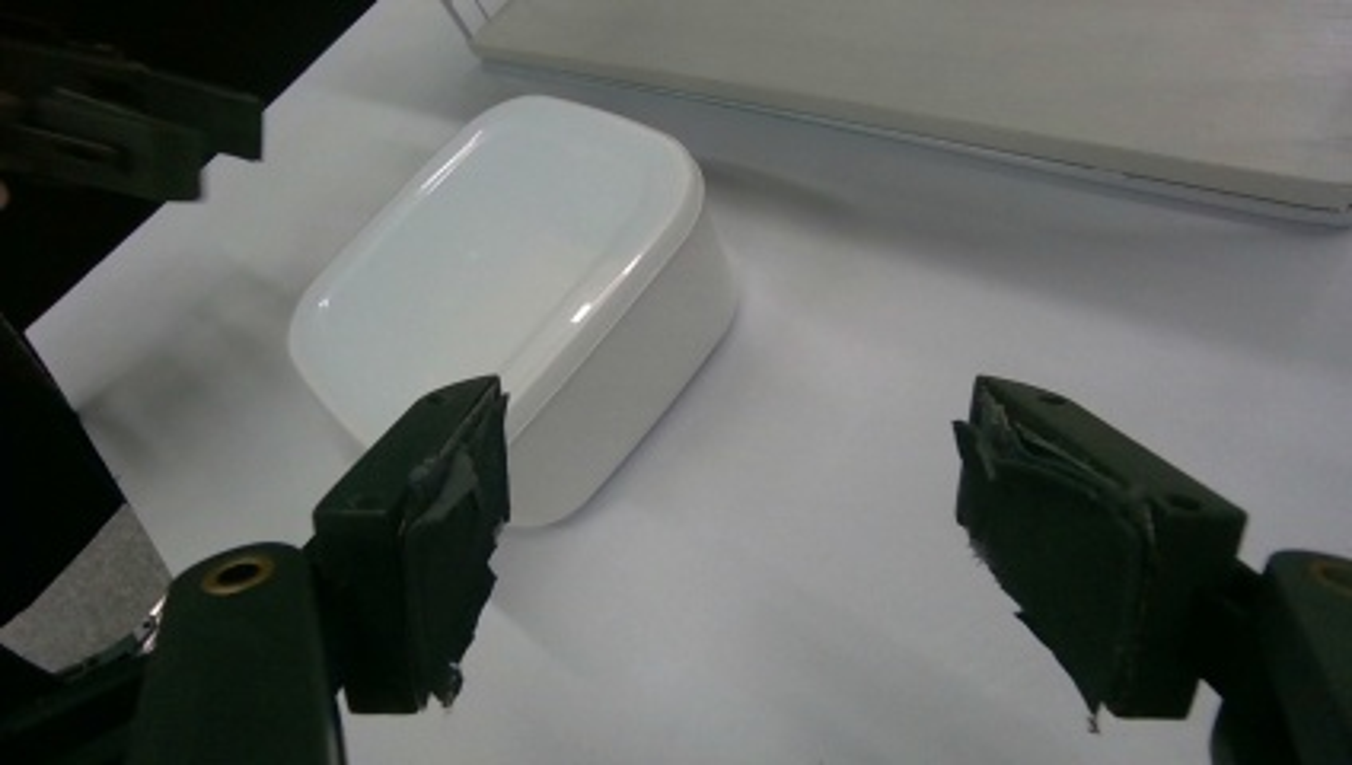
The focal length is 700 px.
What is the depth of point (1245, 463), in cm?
16.6
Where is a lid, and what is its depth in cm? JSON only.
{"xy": [479, 285], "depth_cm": 20.3}
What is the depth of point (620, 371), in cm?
20.5
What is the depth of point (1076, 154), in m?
0.214
